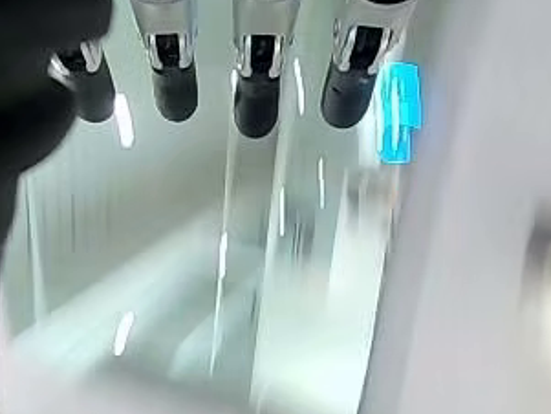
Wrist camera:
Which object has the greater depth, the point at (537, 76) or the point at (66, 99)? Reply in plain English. The point at (537, 76).
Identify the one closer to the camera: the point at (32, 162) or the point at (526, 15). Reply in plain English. The point at (32, 162) is closer to the camera.
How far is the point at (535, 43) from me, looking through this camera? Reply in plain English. Looks like 56.3 cm.
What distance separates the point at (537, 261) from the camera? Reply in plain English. Looks like 62.9 cm.
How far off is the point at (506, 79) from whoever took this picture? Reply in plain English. The depth is 58.0 cm.
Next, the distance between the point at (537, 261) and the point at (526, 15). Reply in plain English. Somewhere around 24.1 cm.
